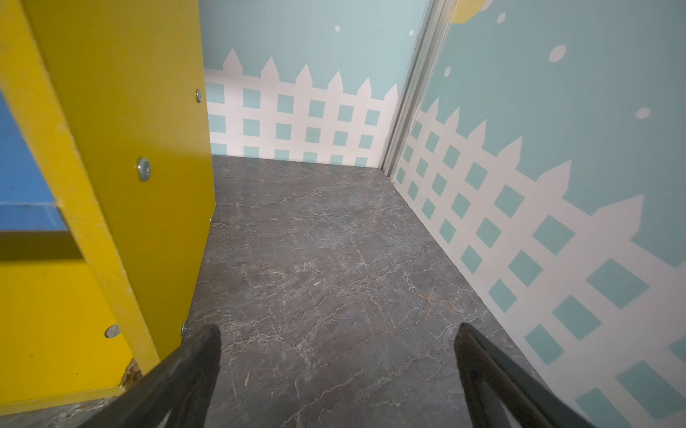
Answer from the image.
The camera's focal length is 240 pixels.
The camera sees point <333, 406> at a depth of 174 millimeters.
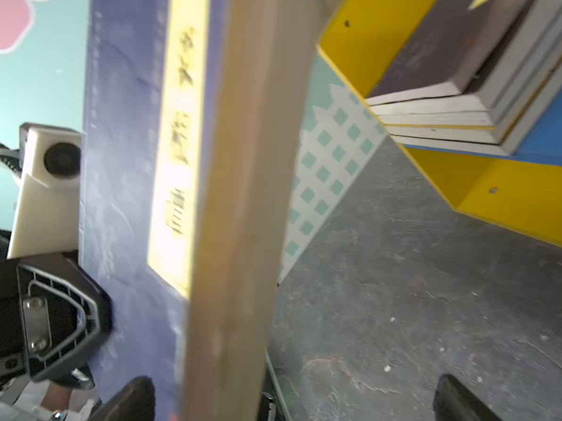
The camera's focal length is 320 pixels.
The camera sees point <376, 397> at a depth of 366 millimeters.
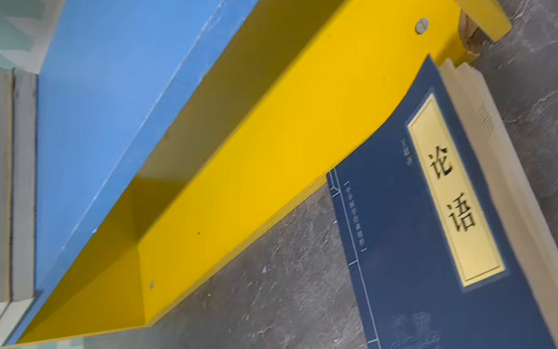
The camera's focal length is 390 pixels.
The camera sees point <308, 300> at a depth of 303 millimeters.
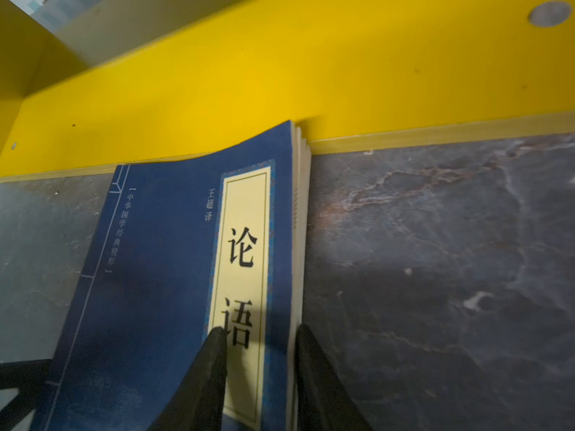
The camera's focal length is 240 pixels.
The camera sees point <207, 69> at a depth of 144 millimeters.
